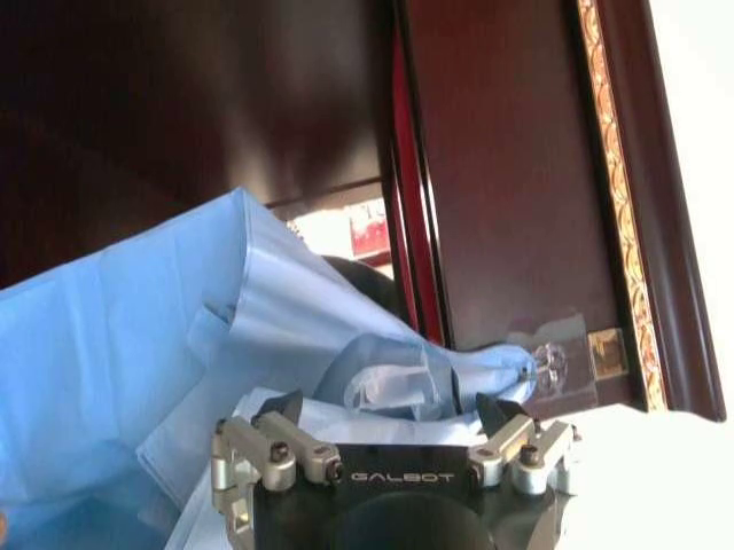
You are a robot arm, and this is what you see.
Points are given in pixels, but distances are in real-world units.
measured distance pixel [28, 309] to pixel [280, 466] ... 10 inches
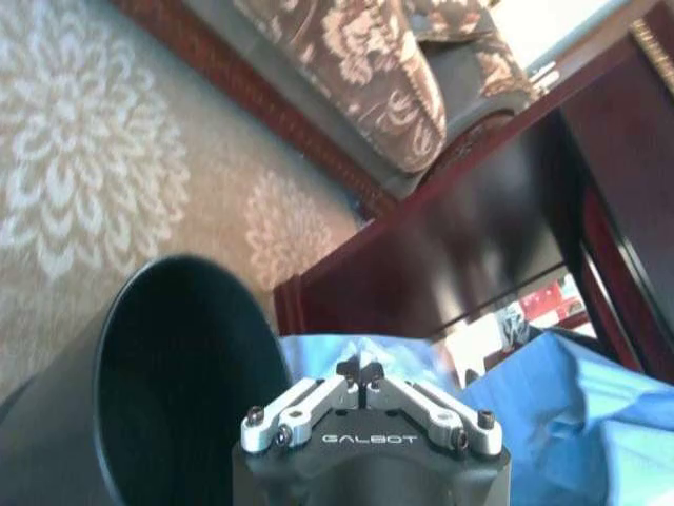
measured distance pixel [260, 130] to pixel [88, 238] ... 23 inches
